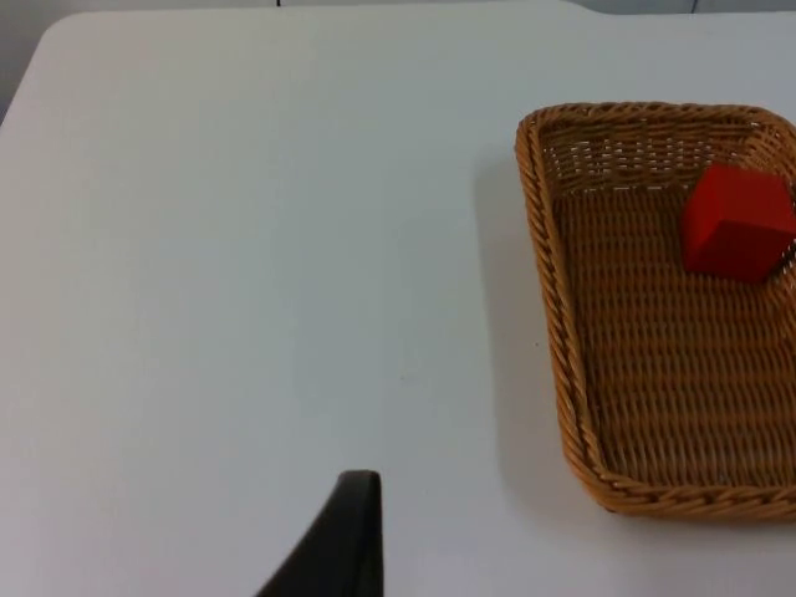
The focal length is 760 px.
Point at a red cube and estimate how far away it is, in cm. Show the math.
Position in the image: (738, 222)
Edges: (728, 278), (750, 169)
Size in the image = √((750 − 728)² + (278 − 169)²) = 111 px
True size ≈ 6.8 cm
Depth = focal length × true size ÷ size in the image = 760 × 6.8 ÷ 111 = 46.6 cm
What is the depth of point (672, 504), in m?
0.339
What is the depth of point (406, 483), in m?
0.418
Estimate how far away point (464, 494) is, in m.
0.413
